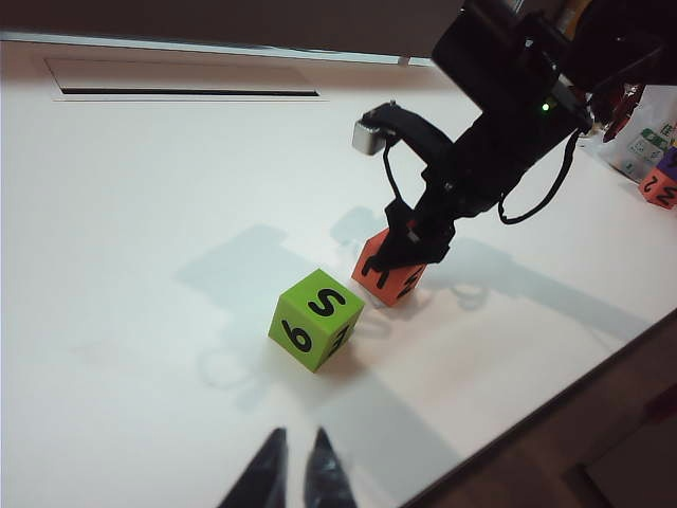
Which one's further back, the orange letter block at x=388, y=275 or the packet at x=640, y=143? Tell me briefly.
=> The packet is the more distant one.
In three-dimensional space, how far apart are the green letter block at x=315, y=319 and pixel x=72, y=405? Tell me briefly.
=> Just about 0.165 metres.
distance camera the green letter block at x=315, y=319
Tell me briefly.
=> I'd say 0.350 metres.
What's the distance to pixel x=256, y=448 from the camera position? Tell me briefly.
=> It's about 0.324 metres away.
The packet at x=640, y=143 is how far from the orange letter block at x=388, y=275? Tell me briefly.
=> Roughly 0.715 metres in a straight line.
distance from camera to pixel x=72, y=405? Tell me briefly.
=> The camera is 0.306 metres from pixel x=72, y=405.
